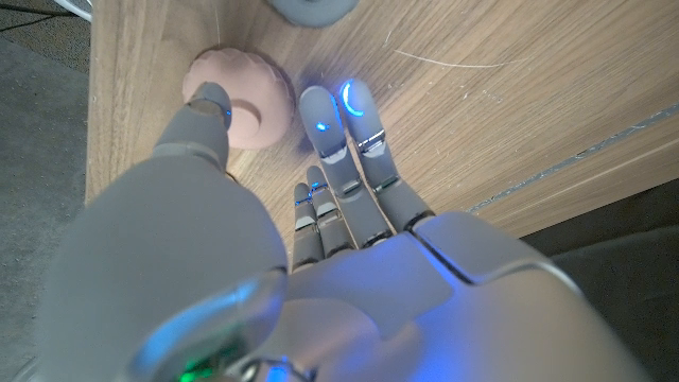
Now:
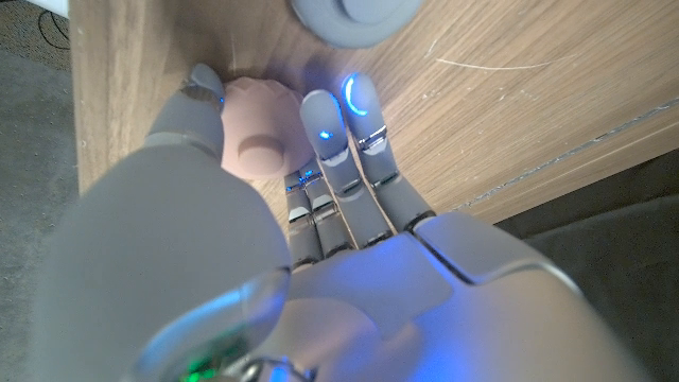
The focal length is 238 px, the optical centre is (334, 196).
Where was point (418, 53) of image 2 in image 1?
[376, 42]
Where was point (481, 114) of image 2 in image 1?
[448, 111]
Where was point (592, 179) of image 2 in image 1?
[589, 206]
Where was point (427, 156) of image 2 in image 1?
[403, 153]
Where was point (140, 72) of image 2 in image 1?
[143, 37]
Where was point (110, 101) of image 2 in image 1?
[118, 61]
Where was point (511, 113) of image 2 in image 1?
[479, 114]
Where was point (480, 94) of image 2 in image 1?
[443, 90]
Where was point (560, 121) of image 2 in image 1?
[532, 129]
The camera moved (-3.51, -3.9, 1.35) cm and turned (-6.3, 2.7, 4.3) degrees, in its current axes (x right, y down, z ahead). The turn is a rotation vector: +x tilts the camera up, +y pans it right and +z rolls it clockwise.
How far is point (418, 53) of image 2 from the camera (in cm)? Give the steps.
Match in image 1: (376, 42)
Lens distortion: small, but non-square pixels can throw off triangulation
Depth by eye ≈ 13.7 cm
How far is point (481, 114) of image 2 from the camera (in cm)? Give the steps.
Match in image 1: (448, 111)
Lens distortion: small
With the camera's turn undone = (448, 111) rotated by (6.3, -2.7, -4.3) degrees = (432, 74)
Shift in x = 432 - 481 = -49 px
Pixels from centre = 432 - 334 = 98 px
Depth = (focal length · move right - pixels from centre · move ahead) / shift = (238 · (-3.51) - 98 · 1.35) / (-49) = (-835.38 - 132.3) / (-49) = -967.68 / (-49) = 19.7 cm
